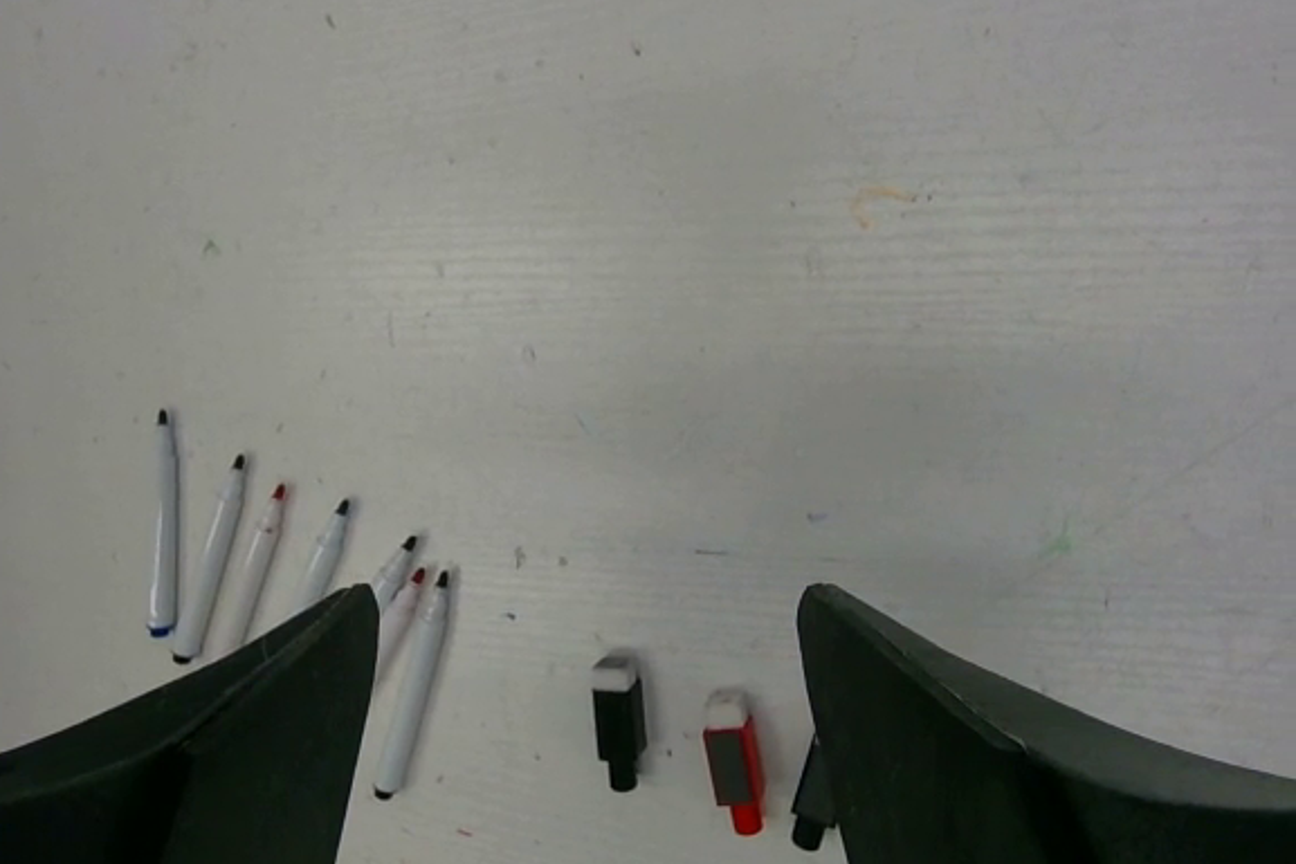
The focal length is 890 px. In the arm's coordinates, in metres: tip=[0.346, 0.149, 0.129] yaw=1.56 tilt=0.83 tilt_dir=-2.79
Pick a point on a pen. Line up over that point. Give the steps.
Pen: pixel (196, 616)
Going straight down, the gripper lands at: (738, 479)
Gap right in the picture ≈ -0.204 m
Gap up in the picture ≈ -0.061 m
Picture right, in the arm's axes = (cos(yaw), sin(yaw)) = (cos(1.56), sin(1.56)) = (0.011, 1.000)
Picture up, in the arm's axes = (-sin(yaw), cos(yaw)) = (-1.000, 0.011)
Move = gap right * picture right + gap up * picture up = -0.204 * (0.011, 1.000) + (-0.061) * (-1.000, 0.011) = (0.059, -0.205) m
New position = tip + move = (0.346, 0.149) + (0.059, -0.205) = (0.405, -0.056) m
Distance to move = sqrt(0.059^2 + (-0.205)^2) = 0.213 m
Lined up before moving (within 0.02 m)? 0.213 >= 0.02, so no
